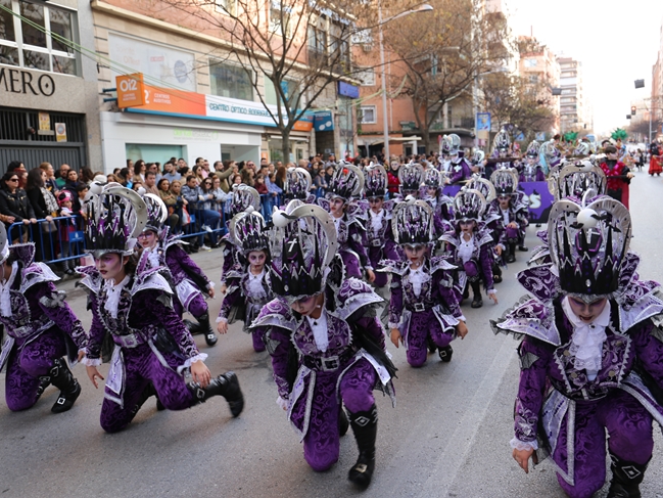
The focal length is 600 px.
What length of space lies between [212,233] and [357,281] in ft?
35.4

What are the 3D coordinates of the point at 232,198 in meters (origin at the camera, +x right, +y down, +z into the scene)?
(-1.23, -0.62, 7.39)

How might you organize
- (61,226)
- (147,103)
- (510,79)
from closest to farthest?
(61,226) → (147,103) → (510,79)

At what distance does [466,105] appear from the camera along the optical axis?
180 ft

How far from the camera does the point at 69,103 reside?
16.8 metres

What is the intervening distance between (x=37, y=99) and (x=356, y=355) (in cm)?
1523

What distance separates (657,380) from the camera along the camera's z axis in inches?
122

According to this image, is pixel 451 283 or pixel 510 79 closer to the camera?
pixel 451 283

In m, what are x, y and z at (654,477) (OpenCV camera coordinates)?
(1.87, 1.32, 3.47)

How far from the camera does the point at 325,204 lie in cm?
832

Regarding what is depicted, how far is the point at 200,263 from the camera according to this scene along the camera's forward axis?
11873 millimetres

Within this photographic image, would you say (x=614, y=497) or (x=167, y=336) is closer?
(x=614, y=497)

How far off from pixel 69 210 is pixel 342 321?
855cm

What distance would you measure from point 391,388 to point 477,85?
44.1 meters

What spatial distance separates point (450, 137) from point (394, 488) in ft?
49.8

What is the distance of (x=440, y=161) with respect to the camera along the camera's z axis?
57.0ft

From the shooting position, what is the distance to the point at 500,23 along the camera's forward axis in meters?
31.8

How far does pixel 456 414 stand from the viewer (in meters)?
4.52

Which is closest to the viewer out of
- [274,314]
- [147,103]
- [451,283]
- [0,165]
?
[274,314]

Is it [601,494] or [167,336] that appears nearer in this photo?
[601,494]

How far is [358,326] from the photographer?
148 inches

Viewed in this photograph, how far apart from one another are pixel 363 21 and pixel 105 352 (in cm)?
1893

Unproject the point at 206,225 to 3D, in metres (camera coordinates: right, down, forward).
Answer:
(-2.90, -0.55, 13.79)
